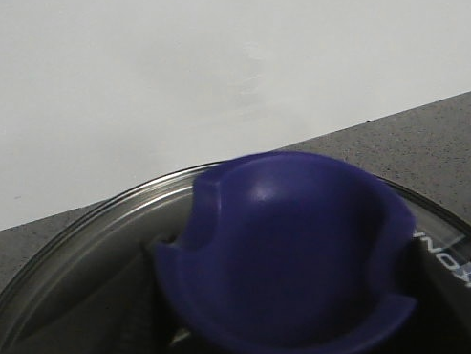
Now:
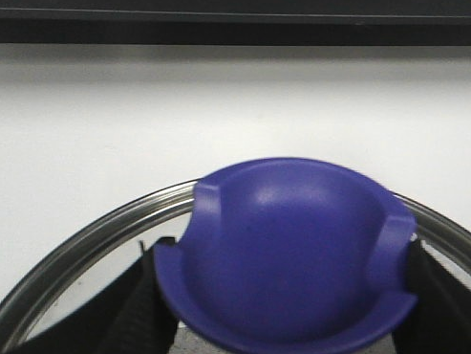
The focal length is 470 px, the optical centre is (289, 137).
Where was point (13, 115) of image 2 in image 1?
out of view
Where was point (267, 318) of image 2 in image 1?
moved
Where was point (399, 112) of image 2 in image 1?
out of view
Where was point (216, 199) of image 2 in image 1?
moved
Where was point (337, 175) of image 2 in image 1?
moved
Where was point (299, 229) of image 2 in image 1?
moved
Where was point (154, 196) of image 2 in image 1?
moved
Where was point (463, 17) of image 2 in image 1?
out of view
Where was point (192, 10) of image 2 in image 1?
out of view
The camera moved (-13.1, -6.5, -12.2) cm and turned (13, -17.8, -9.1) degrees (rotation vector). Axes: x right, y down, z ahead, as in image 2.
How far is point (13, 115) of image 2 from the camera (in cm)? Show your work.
Same point in image 1: out of view, so can't triangulate
Estimated depth ≈ 38.2 cm
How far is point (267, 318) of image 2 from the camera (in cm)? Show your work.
Same point in image 1: it moved, so can't triangulate
Estimated depth ≈ 10.2 cm
